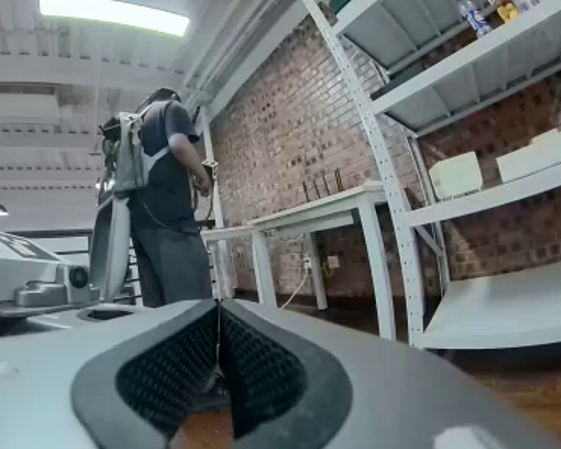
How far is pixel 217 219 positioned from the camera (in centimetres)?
277.0

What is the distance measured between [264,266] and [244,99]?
179.4cm

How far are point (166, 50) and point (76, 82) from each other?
1.088 m

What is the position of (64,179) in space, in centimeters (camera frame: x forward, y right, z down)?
(315.4, -418.8, -75.6)

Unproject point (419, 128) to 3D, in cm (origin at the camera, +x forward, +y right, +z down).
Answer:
(115.1, 78.6, -49.3)

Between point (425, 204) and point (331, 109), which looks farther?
point (331, 109)

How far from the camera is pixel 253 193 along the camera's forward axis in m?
2.324

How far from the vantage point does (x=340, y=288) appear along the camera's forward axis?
66.81 inches

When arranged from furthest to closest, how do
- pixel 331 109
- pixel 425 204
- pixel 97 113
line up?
1. pixel 97 113
2. pixel 331 109
3. pixel 425 204

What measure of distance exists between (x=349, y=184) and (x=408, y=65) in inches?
32.65

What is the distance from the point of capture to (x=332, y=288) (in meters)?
1.744

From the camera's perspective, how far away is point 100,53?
1439 millimetres

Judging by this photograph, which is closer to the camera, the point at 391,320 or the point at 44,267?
the point at 44,267

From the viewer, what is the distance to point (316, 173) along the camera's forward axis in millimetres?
1753

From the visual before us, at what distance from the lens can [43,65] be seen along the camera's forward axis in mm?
1191

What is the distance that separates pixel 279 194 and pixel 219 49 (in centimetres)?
167.3

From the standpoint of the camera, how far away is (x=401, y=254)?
801 mm

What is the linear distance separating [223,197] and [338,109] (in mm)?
1732

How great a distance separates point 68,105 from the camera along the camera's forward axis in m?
1.895

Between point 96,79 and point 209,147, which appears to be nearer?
point 96,79

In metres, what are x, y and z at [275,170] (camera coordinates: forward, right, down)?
(2.065, -0.040, -0.490)

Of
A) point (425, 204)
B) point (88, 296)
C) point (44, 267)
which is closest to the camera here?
point (44, 267)

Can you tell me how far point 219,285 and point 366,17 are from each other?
2.607 metres
